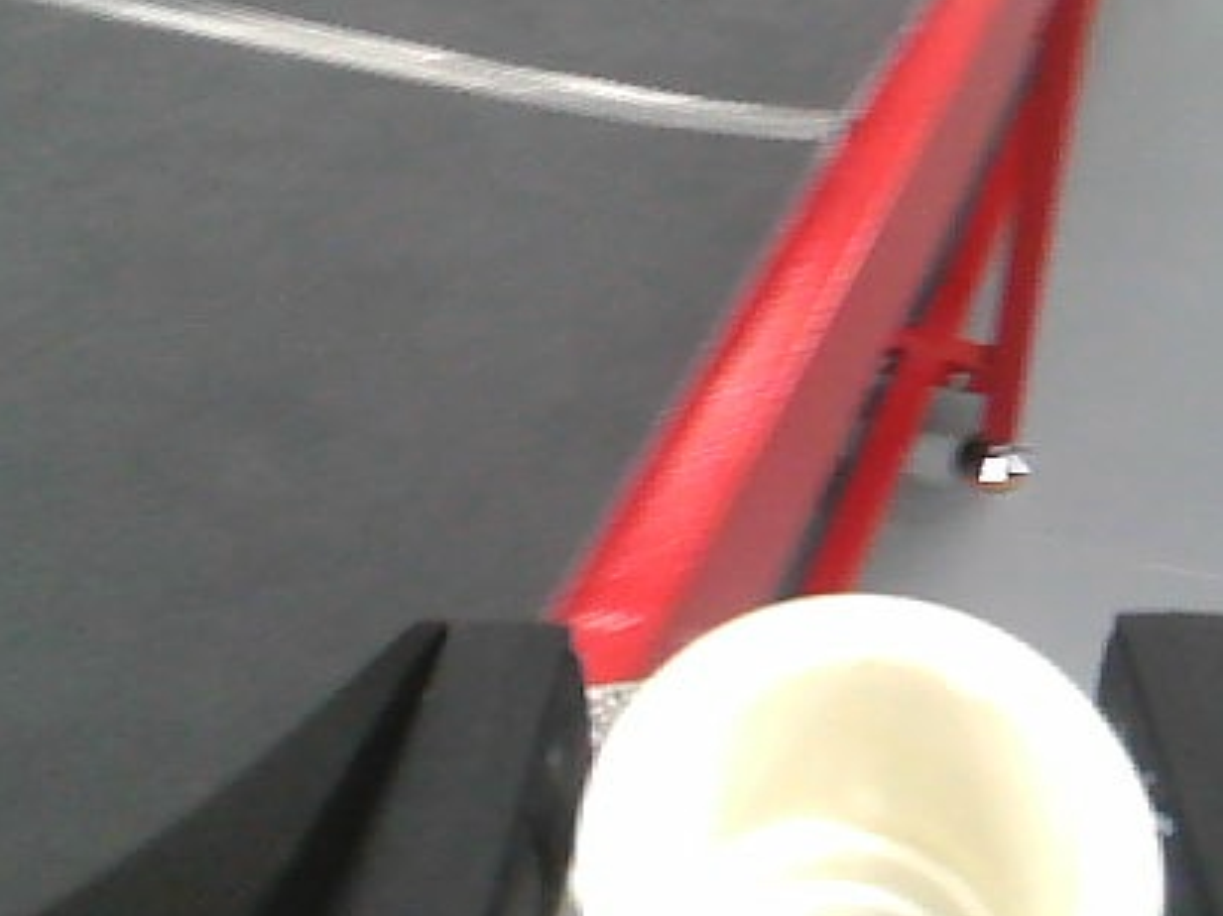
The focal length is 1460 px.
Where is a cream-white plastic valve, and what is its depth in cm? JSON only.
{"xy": [867, 786], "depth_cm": 11.1}
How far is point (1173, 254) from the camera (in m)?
2.631
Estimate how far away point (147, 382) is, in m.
0.536
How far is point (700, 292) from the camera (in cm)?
58.0
